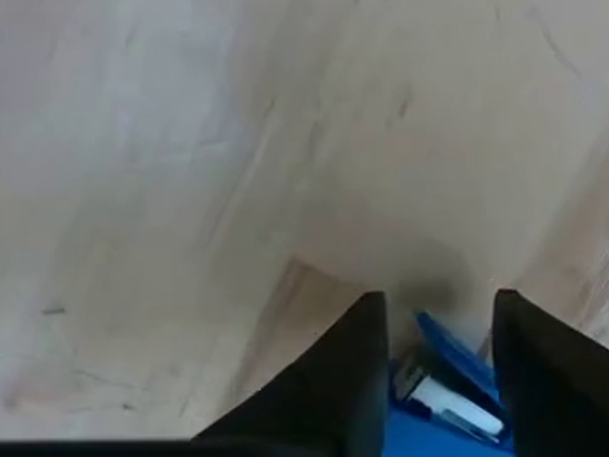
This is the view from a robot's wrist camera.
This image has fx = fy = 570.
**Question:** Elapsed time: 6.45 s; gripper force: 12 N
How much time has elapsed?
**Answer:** 6.45 s

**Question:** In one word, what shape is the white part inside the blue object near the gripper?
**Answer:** Rectangular

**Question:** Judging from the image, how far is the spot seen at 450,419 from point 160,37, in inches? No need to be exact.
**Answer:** 3 inches

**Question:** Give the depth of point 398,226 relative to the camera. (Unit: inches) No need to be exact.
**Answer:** 4 inches

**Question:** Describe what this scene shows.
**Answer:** A pale, scuffed surface with dark marks and scratches fills most of the view. Two black gripper fingers reach in from the bottom edge, and between them is a blue object with a white part inside it. The picture is somewhat blurry.

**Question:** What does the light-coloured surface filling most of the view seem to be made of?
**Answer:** Probably wood

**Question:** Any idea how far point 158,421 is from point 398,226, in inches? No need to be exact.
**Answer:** 2 inches

